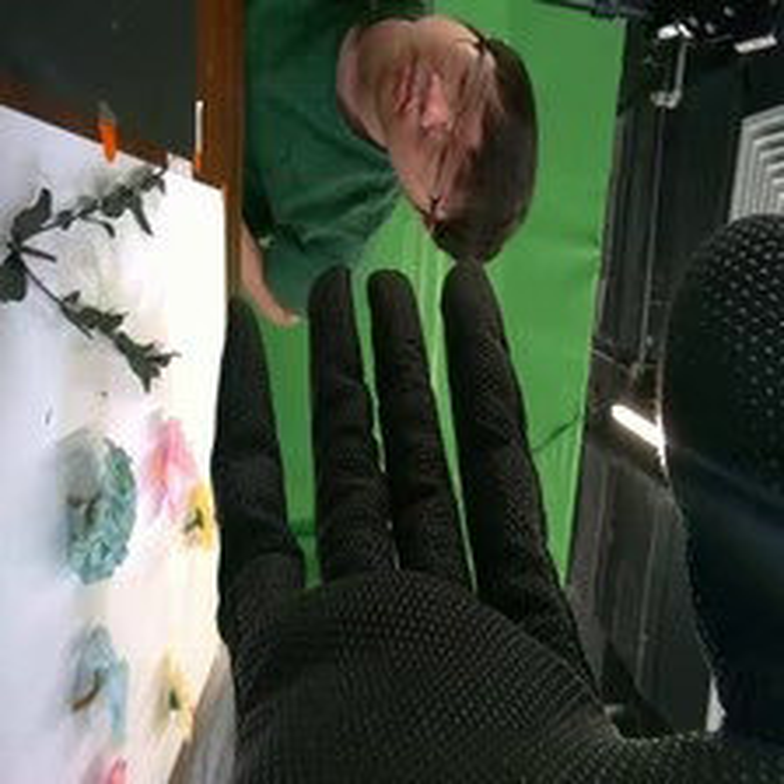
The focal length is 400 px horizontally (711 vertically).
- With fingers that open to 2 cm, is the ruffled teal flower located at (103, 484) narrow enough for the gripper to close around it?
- No.
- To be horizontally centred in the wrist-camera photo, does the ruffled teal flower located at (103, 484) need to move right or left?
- Right.
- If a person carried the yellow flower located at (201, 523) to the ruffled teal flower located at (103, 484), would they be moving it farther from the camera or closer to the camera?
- Closer.
